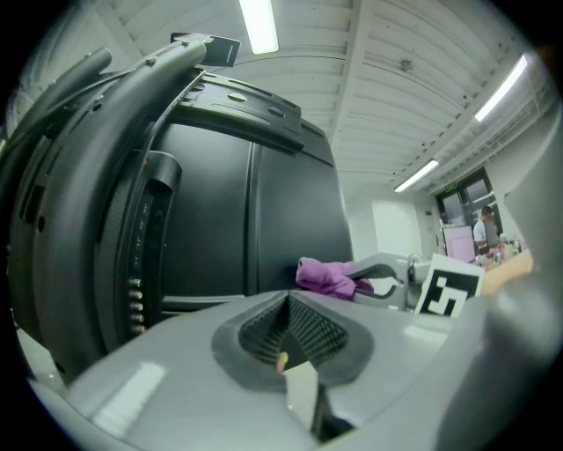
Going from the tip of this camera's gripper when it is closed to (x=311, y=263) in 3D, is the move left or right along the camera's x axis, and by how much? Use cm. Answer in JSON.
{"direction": "right", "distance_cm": 3.2}

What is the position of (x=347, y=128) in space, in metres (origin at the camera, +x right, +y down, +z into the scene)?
(0.914, -1.386, 1.549)

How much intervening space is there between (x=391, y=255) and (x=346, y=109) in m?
1.76

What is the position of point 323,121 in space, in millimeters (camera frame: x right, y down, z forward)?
(537, -1413, 1518)

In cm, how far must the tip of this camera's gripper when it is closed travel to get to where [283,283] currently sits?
10.2

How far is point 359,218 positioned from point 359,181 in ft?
3.44

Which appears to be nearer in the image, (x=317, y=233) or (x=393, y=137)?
(x=317, y=233)

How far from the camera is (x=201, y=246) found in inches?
6.39

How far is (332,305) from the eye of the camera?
73 mm

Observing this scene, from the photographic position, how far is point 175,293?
0.13 meters

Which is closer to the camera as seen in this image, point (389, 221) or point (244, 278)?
point (244, 278)

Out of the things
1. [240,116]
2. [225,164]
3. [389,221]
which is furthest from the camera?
[389,221]

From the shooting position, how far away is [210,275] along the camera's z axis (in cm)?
15.9

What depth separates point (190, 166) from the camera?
0.18 meters

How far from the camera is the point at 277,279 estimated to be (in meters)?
0.20

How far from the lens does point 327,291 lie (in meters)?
0.19

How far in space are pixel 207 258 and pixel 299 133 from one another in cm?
23.8

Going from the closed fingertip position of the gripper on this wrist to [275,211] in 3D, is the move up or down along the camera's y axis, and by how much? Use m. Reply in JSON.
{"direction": "up", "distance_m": 0.076}

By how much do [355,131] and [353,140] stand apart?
0.18 m

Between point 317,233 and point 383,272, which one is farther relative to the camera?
point 317,233

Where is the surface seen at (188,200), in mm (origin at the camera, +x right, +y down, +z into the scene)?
(-138, -35, 167)

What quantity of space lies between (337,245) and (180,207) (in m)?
0.31

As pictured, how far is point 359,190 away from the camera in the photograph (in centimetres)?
326.7

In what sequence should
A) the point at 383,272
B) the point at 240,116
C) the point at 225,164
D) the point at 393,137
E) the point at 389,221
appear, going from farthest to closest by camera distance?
the point at 389,221 → the point at 393,137 → the point at 225,164 → the point at 383,272 → the point at 240,116

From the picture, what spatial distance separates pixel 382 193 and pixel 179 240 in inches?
152.64

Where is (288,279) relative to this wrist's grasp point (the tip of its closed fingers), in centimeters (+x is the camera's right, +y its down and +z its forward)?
(-0.1, 3.7, 9.9)

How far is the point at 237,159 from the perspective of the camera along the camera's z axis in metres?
0.22
